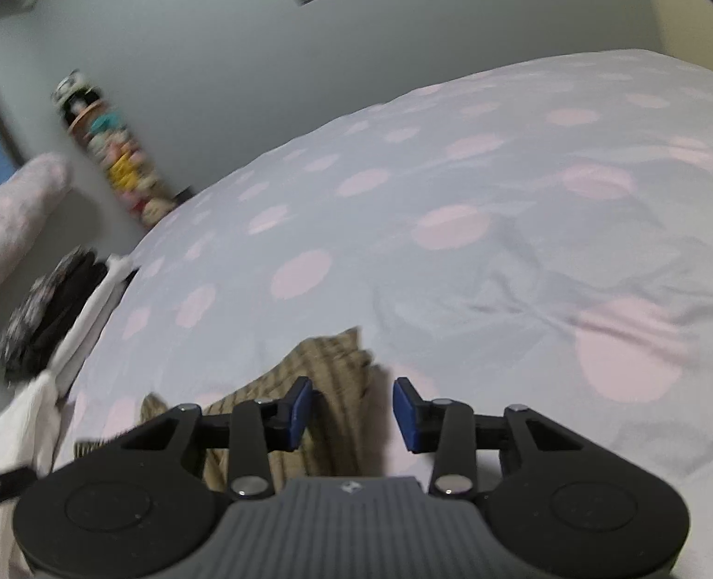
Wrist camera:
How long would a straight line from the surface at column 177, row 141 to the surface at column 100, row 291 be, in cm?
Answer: Roughly 147.3 centimeters in a straight line.
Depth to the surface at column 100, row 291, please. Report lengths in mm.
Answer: It's roughly 538 millimeters from the lens.
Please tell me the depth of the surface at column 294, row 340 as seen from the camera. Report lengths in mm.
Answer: Somewhere near 275 millimeters.
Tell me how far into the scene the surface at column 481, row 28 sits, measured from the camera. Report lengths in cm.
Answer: 117.4 centimeters from the camera.
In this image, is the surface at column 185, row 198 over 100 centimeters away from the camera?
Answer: Yes
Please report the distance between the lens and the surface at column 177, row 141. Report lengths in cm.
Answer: The surface at column 177, row 141 sits about 163.7 centimeters away.
